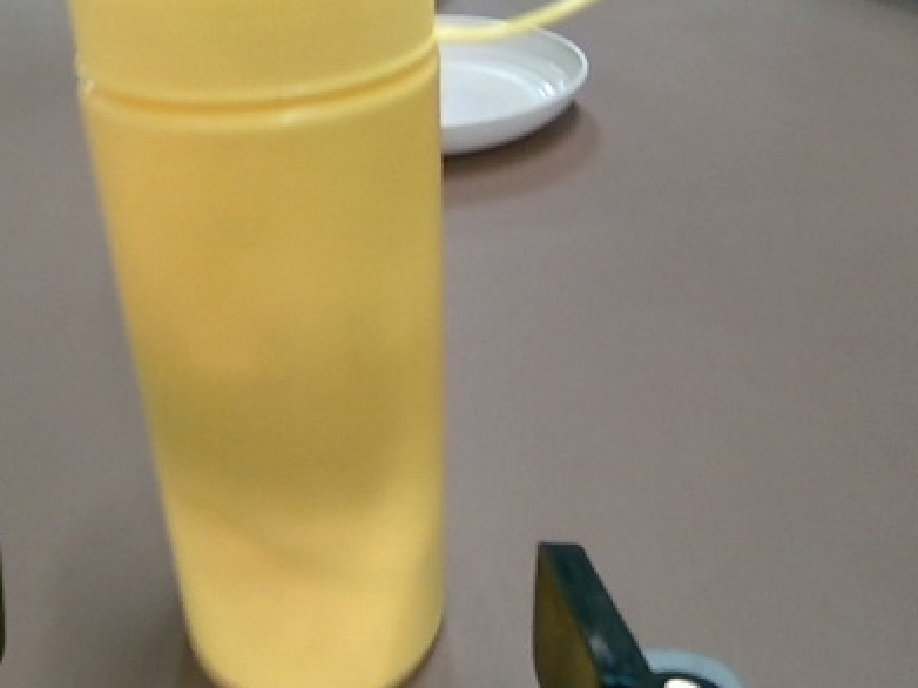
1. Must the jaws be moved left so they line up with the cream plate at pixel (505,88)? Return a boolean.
False
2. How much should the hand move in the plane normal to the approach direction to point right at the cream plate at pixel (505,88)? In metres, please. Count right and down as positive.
(0.113, -0.100)
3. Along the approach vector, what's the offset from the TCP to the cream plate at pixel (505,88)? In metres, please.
0.378
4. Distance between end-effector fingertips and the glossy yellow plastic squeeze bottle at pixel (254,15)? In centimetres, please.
9.8
